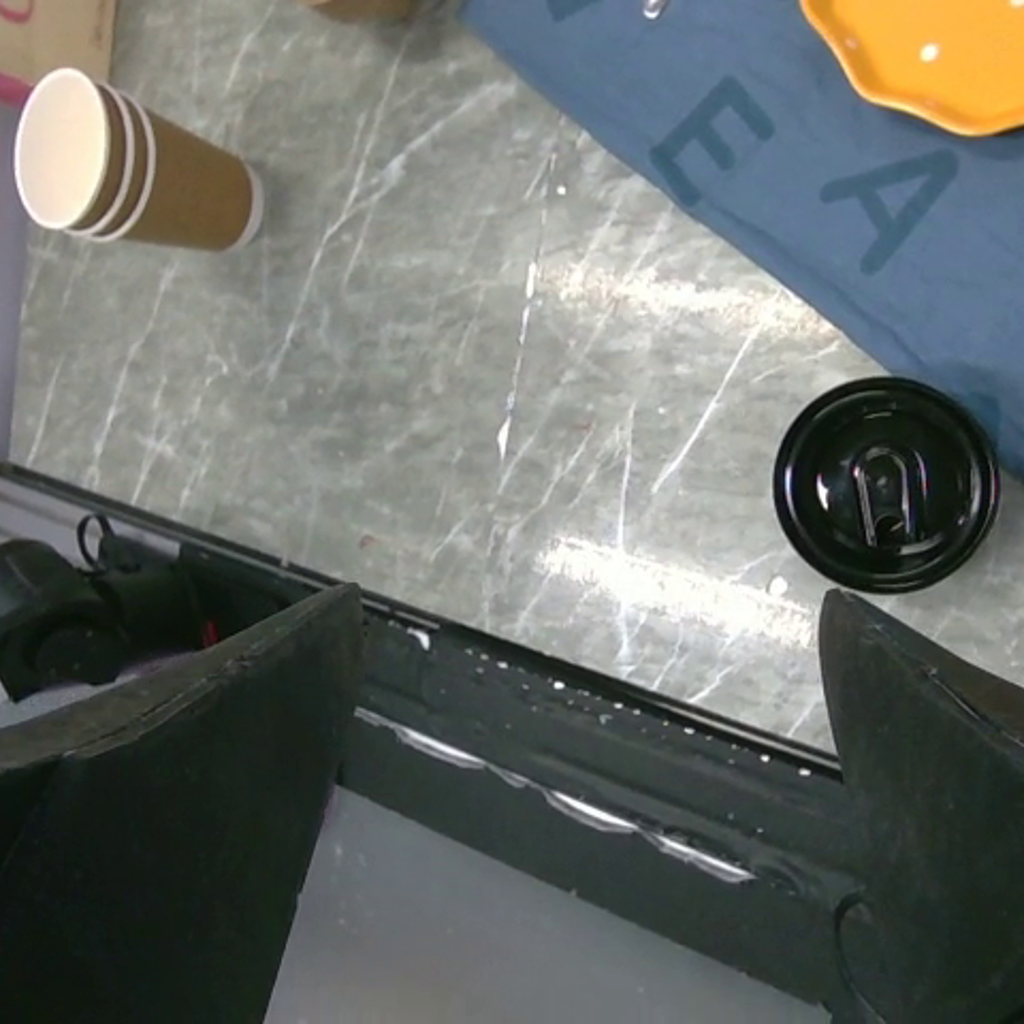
At what distance from the camera does the plate appear in m? No need to be exact.
0.36
From where this photo was taken, how far away is the black lid in m? No need to be exact.
0.36
What's the actual width across the black lid in m? No need to be exact.
0.09
